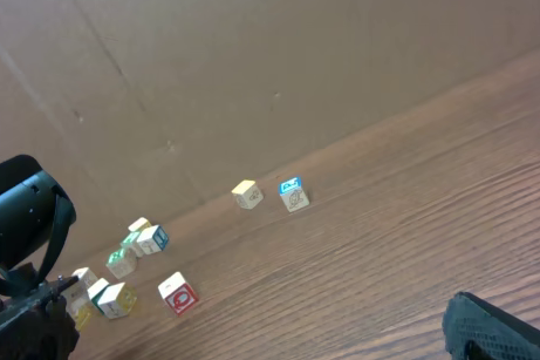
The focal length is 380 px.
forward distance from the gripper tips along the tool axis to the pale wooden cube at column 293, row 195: 36.4 centimeters.
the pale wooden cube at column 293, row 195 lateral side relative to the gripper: Right.
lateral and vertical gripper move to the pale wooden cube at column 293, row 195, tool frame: 3.4 centimeters to the right, then 16.3 centimeters down.
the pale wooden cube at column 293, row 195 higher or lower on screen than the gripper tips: Higher.
